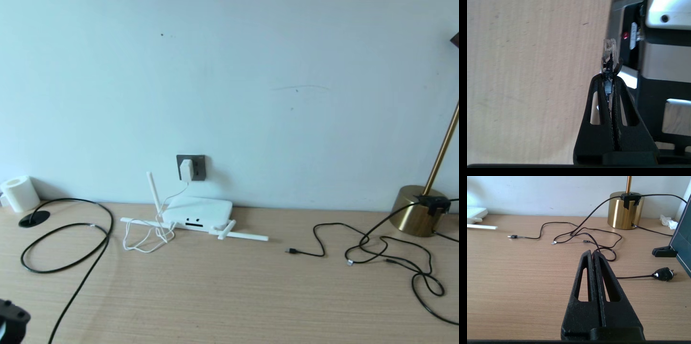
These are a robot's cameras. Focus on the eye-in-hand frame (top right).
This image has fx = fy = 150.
Operator: How far does the camera sit from the spot at column 670, row 73? Roughly is fine.
Robot: 21 cm
Operator: How far does the camera sit from the spot at column 499, row 150? Roughly is fine.
Robot: 27 cm
Operator: How far does the camera sit from the spot at column 530, row 18? Roughly is fine.
Robot: 24 cm
Operator: How far does the camera sit from the spot at column 666, row 91? Roughly is fine.
Robot: 22 cm
Operator: How far does the camera sit from the spot at column 658, row 78? Roughly is fine.
Robot: 22 cm
Operator: How far does the camera sit from the spot at column 476, row 157? Roughly is fine.
Robot: 28 cm
Operator: please estimate depth for the spot at column 478, row 129
Roughly is fine.
Robot: 28 cm
